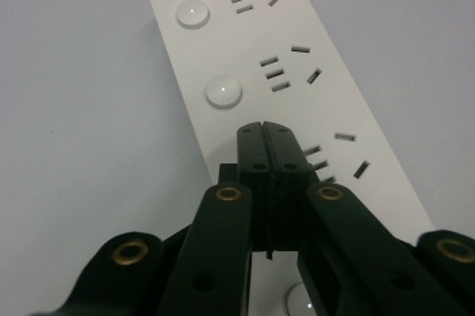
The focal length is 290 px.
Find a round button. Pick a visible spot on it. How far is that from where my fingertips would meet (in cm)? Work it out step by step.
Where the fingertips would meet: at (253, 149), depth ≈ 10.8 cm
Round button: at (223, 91), depth ≈ 12.0 cm
Ahead = object depth - fingertip depth = 12.0 - 10.8 = 1.2 cm
Right of the fingertips ≈ -1.2 cm
Down from the fingertips ≈ -2.4 cm
Total distance = √(ahead² + right² + down²) = √(1.2² + (-1.2)² + (-2.4)²) = 2.9 cm
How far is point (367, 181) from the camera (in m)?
0.11
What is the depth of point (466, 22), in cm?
16.0
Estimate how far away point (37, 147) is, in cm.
15.3
